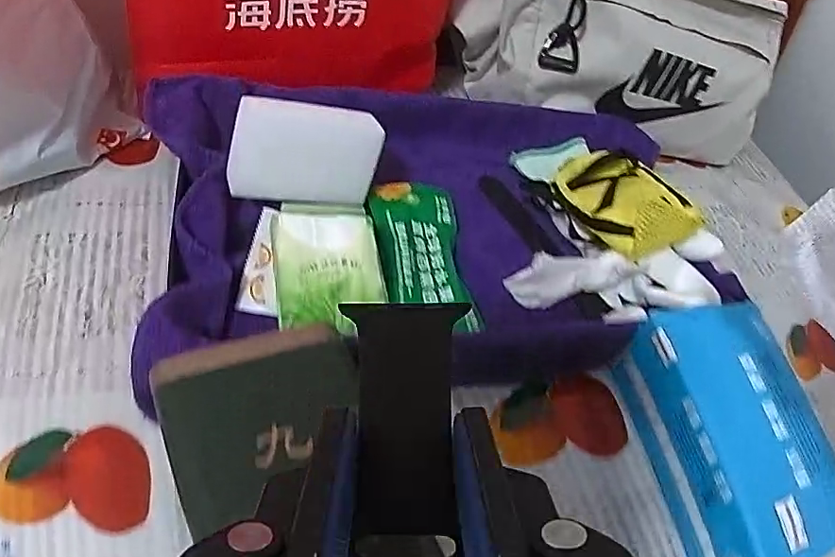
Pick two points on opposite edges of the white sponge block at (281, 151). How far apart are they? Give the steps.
Real size: about 8.4 cm
Edges: (230, 145), (375, 164)
Size in pixels = sqrt((375 - 230)^2 + (164 - 145)^2) = 146 px
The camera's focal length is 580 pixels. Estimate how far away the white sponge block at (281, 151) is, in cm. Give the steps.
Depth = focal length * real size / size in pixels = 580 * 8.4 / 146 = 33.4 cm
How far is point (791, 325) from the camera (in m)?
0.380
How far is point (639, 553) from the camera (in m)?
0.252
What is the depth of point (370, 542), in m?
0.115
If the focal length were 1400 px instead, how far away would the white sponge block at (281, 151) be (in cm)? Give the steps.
Depth = focal length * real size / size in pixels = 1400 * 8.4 / 146 = 80.5 cm
